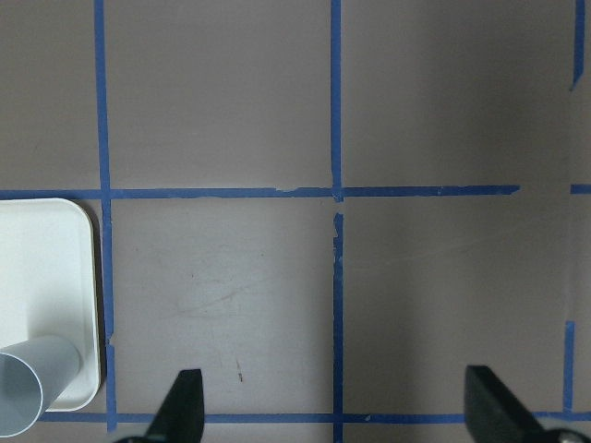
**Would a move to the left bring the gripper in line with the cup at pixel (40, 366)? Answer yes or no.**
Yes

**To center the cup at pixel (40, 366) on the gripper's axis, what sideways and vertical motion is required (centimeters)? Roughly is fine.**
Left 24 cm; down 9 cm.

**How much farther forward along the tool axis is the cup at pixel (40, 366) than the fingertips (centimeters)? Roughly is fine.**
About 21 cm.

